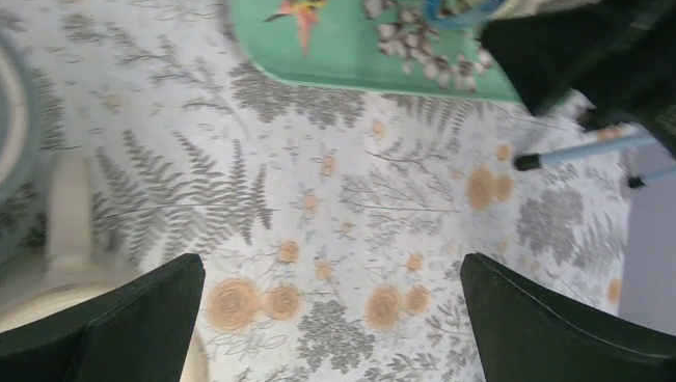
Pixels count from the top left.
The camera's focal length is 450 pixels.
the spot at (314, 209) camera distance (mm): 361
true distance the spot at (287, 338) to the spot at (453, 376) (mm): 216
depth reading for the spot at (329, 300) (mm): 374
